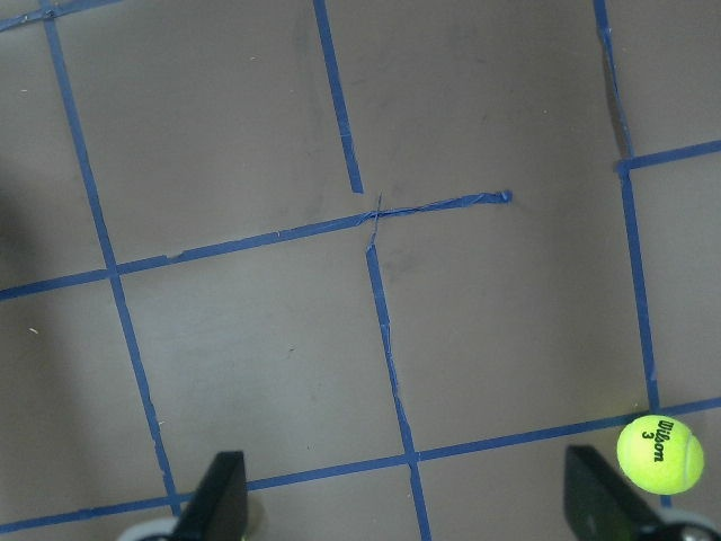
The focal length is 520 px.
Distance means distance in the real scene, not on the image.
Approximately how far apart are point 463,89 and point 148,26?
28.8 cm

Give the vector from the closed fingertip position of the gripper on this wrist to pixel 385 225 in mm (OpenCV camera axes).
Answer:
(10, -99, 326)

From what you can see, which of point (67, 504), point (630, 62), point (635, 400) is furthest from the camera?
point (67, 504)

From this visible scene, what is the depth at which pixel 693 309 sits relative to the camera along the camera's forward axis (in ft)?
1.599

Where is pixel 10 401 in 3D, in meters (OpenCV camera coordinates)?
(-0.354, 0.132, 0.524)

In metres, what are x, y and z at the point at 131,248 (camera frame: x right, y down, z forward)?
(-0.220, -0.021, 0.497)

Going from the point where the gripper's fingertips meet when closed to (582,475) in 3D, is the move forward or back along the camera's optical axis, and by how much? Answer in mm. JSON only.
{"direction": "back", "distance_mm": 28}

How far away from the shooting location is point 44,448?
1.740 ft

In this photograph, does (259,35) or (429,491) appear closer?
(259,35)

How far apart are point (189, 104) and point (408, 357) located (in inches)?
12.23

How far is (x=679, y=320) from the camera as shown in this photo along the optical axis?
19.27 inches

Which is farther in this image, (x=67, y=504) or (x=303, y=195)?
(x=67, y=504)

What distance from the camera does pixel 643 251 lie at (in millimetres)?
482

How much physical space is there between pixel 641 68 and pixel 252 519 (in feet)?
1.853

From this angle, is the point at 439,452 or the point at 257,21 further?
the point at 439,452

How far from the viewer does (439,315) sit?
0.497m

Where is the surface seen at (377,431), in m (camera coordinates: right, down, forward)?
(0.015, 0.158, 0.515)

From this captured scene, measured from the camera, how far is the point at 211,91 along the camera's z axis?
1.556 ft

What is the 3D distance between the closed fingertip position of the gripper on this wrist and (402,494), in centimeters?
40.0

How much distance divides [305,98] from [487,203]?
190mm

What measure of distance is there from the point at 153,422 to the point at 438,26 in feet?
1.515

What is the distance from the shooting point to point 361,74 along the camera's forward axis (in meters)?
0.468

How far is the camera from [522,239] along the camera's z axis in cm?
48.4

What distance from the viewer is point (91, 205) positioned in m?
0.492

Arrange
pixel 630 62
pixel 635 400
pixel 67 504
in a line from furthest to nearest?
pixel 67 504 > pixel 635 400 > pixel 630 62

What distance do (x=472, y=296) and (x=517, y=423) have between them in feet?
0.436

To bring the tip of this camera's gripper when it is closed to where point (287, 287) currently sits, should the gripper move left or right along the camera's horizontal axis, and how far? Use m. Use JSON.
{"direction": "left", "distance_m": 0.083}
